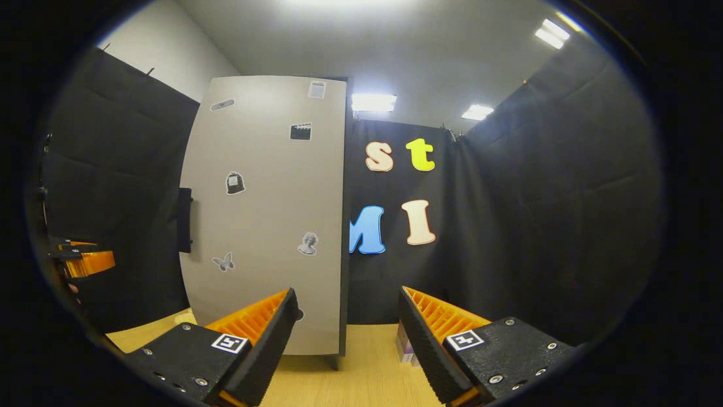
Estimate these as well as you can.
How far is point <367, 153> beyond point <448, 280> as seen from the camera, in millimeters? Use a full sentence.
Seen from the camera, point <367, 153> lies further off than point <448, 280> by about 270 millimeters.
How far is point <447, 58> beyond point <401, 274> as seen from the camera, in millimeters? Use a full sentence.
Seen from the camera, point <447, 58> lies further off than point <401, 274> by about 483 millimeters.
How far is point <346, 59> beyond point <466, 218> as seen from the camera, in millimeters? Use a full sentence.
Seen from the camera, point <346, 59> lies further off than point <466, 218> by about 699 millimeters.
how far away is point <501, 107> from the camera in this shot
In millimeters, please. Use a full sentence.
Point <501, 107> lies at roughly 793 millimeters from the camera.
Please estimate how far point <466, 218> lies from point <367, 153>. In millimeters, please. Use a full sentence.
Between point <466, 218> and point <367, 153>, the distance is 736 millimeters.
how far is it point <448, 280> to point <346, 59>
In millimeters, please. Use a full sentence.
Between point <448, 280> and point <346, 59>, the distance is 2447 millimeters.
